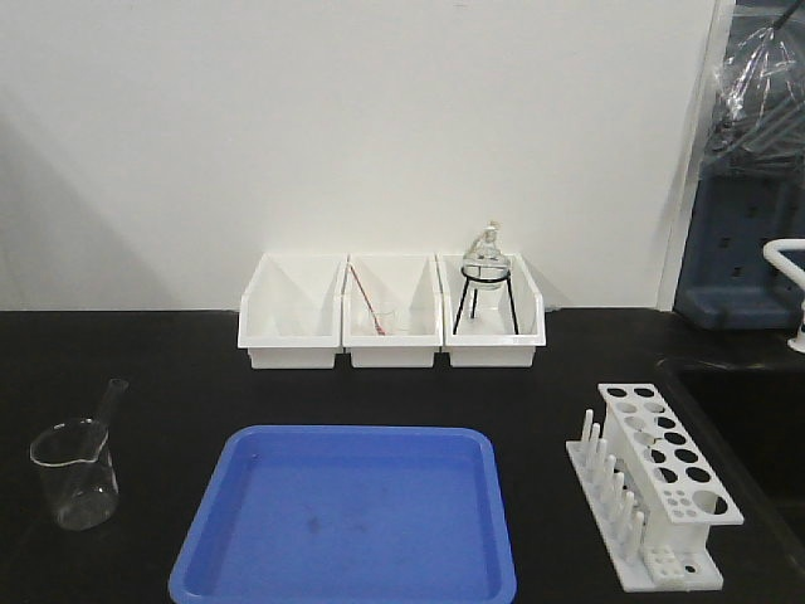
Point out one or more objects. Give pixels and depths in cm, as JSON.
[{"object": "white test tube rack", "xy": [658, 492], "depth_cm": 61.7}, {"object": "glass alcohol lamp", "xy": [486, 267], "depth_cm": 101.6}, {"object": "plastic bag of pegs", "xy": [759, 130], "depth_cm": 96.1}, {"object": "small beaker in bin", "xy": [377, 320], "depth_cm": 107.4}, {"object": "blue-grey pegboard drying rack", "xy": [750, 193], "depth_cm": 105.9}, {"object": "blue plastic tray", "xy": [277, 501], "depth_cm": 72.7}]
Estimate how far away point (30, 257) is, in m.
1.11
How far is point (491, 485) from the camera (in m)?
0.71
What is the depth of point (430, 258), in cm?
112.2
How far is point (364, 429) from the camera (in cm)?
79.4
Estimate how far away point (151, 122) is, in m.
1.04
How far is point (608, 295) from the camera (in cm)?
116.4
